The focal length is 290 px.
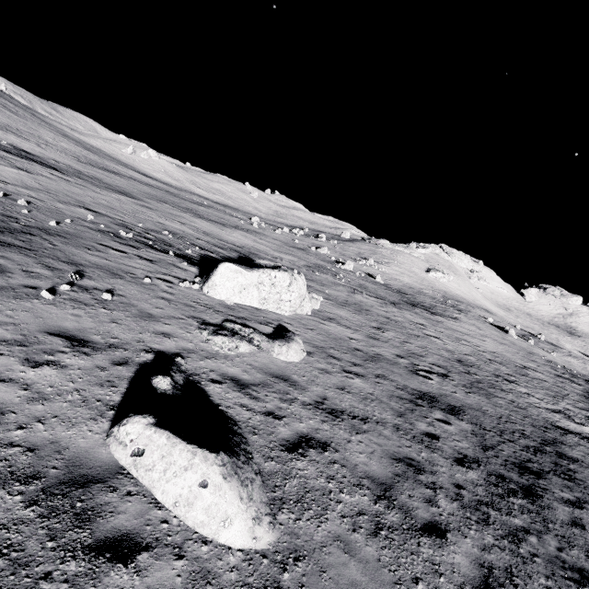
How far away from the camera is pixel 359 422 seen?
8789 mm

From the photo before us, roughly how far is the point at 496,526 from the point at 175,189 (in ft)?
242

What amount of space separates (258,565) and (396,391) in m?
9.22

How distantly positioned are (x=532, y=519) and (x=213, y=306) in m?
12.1

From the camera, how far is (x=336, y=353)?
44.2ft

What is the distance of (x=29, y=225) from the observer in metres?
12.8

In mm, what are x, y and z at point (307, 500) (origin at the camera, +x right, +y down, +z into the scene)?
(251, 3871, 5543)

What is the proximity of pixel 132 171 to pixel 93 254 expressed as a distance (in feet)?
181

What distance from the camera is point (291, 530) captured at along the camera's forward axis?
4871 mm

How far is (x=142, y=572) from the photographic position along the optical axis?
3.64 meters

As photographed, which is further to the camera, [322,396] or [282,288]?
[282,288]

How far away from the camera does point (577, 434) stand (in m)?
15.9

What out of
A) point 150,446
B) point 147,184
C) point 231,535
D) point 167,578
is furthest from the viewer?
point 147,184

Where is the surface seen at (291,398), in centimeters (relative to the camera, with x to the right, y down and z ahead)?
(-9, 302, 852)

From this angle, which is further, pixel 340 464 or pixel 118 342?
pixel 118 342

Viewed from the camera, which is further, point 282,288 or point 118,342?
point 282,288

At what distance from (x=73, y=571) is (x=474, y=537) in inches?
287

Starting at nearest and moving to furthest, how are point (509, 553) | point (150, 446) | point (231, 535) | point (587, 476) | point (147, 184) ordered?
1. point (231, 535)
2. point (150, 446)
3. point (509, 553)
4. point (587, 476)
5. point (147, 184)

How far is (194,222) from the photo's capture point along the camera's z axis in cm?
3294

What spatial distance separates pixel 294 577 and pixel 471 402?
13.7m

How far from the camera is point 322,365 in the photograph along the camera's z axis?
1158 cm

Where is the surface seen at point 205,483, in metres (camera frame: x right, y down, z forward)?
(-1.38, 2.93, 4.57)

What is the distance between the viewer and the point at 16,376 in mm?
5582
